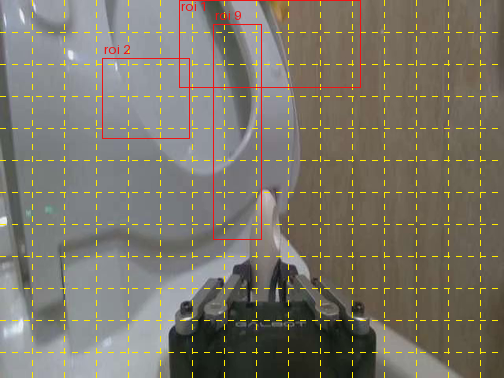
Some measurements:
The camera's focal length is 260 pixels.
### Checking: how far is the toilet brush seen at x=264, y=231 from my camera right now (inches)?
7.6 inches

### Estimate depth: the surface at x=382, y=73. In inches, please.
23.6 inches

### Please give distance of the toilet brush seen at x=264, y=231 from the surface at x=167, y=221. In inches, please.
6.2 inches

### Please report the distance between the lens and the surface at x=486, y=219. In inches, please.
19.3 inches

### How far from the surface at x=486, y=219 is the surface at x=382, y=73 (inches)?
12.3 inches

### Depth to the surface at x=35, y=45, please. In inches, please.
7.7 inches

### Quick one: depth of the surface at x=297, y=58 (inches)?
30.1 inches

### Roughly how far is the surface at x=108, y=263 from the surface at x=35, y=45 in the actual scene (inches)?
6.3 inches

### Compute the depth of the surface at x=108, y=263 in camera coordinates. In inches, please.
10.5 inches

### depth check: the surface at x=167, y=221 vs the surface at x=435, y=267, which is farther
The surface at x=435, y=267

